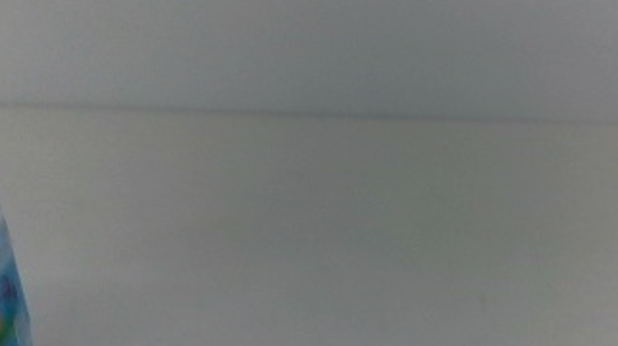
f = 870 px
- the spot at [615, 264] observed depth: 469 millimeters
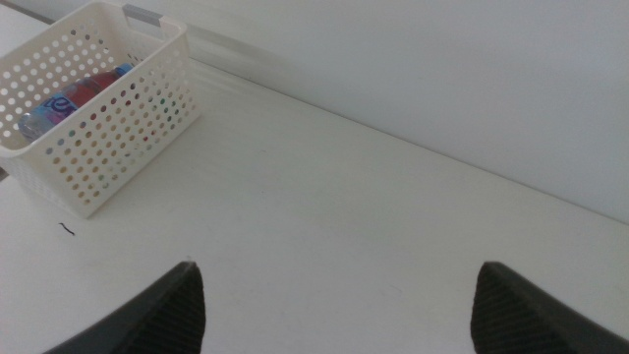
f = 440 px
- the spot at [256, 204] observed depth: 571 millimeters
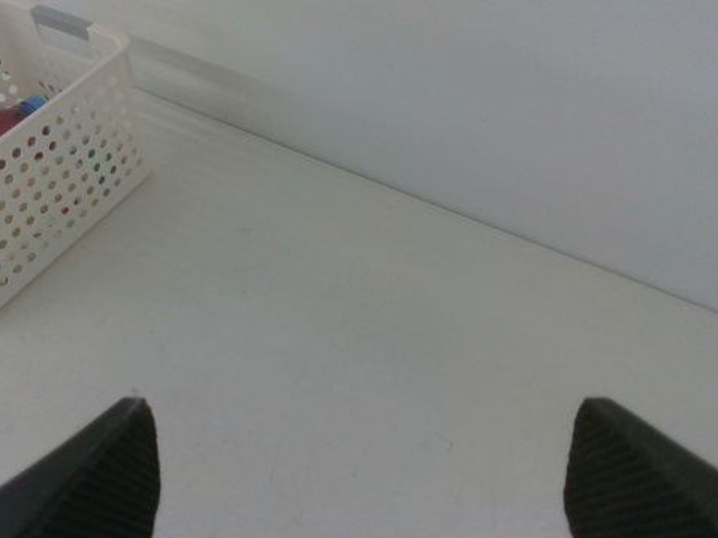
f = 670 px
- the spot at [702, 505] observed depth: 83 millimeters
